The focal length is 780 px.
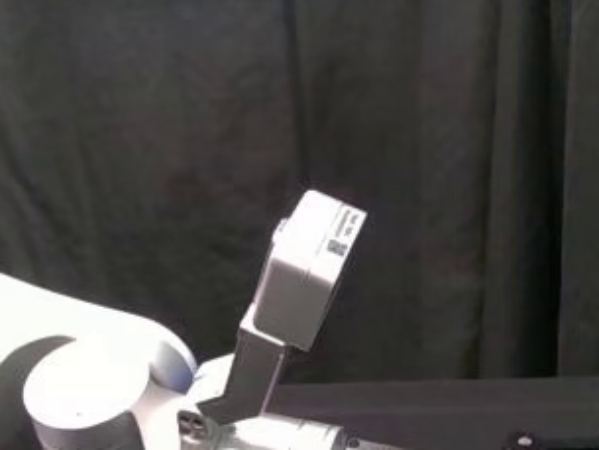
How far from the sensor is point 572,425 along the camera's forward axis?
616 mm

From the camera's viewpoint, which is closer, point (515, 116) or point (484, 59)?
point (515, 116)

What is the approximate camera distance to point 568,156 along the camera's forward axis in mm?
817

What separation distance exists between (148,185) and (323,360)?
0.405 metres

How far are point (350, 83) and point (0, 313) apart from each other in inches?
32.25

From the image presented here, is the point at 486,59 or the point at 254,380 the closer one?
the point at 254,380

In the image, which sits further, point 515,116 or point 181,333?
point 181,333

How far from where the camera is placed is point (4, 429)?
1.282ft

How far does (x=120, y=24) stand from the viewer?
1216mm

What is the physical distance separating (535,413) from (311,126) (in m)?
0.645

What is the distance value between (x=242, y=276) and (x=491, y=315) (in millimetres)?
440

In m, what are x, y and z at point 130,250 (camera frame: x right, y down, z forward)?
(-0.284, 0.044, 1.307)

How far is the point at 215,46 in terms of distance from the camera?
1189 millimetres

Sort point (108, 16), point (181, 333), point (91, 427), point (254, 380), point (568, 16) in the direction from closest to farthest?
1. point (254, 380)
2. point (91, 427)
3. point (568, 16)
4. point (108, 16)
5. point (181, 333)

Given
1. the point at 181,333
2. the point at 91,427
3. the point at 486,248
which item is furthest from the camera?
the point at 181,333

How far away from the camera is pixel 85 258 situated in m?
1.331

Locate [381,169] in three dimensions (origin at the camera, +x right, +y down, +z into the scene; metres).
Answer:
(0.124, -0.081, 1.171)

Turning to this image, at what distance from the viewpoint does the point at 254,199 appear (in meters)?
1.232

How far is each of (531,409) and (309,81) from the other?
0.662 meters

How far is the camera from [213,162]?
1.234m

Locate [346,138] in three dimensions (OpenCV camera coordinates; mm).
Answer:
(71, -128, 1173)

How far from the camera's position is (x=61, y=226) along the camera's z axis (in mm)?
1328

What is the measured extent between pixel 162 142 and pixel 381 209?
366mm
